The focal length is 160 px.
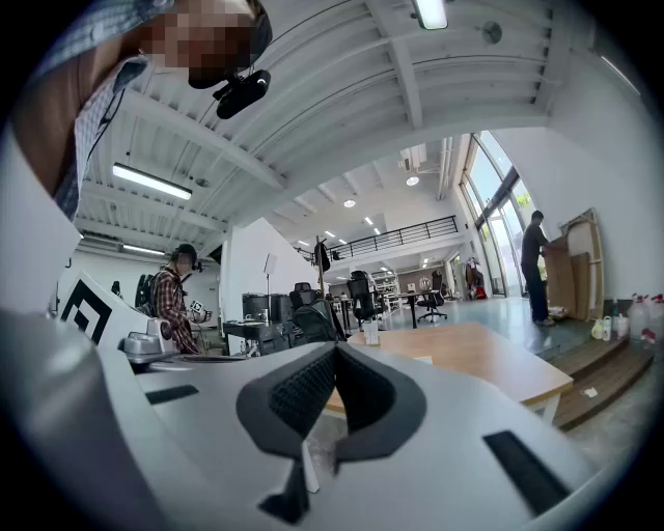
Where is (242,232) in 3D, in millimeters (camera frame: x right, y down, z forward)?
(-2128, -775, 3138)

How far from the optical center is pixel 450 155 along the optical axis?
375.8 cm

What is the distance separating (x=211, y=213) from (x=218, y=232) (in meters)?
0.659

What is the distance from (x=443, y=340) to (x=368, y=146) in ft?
6.661

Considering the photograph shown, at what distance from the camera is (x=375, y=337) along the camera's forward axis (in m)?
0.972

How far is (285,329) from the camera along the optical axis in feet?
6.000

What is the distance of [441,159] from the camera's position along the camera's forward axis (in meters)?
3.972

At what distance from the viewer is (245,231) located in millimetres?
3237

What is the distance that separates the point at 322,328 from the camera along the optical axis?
49.29 inches

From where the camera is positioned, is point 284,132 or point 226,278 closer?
point 284,132

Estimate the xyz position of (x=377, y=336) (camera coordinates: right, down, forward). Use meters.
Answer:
(0.255, 0.453, 0.972)

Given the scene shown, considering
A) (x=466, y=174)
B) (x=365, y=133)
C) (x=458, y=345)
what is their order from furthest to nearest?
(x=466, y=174) → (x=365, y=133) → (x=458, y=345)

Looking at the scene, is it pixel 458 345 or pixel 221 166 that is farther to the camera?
pixel 221 166

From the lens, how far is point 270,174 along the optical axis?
190.8 cm

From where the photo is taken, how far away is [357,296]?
8.825ft

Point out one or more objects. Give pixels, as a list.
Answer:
- table (489, 358)

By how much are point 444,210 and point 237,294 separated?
24.360 feet

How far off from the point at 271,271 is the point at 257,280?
682mm
